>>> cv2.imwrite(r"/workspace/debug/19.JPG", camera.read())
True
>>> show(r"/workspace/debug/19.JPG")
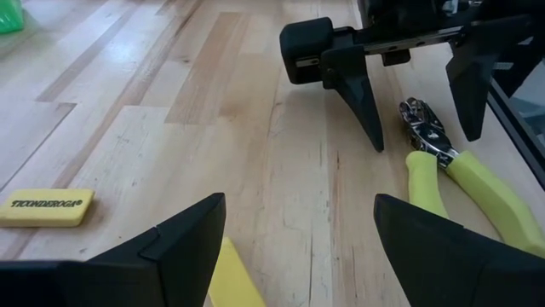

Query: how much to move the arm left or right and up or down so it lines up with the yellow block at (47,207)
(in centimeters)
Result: 14.6 centimetres to the left / 2.9 centimetres down
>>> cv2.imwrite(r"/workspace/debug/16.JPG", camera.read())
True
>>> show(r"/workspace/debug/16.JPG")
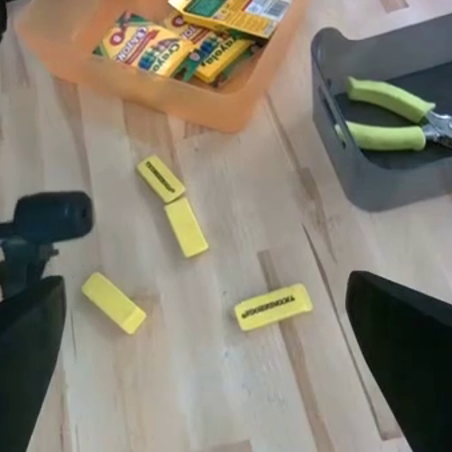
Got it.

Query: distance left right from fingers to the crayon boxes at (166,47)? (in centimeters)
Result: 2.2 centimetres to the left
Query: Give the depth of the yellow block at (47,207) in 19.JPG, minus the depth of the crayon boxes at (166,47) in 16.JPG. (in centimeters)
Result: -27.5 centimetres
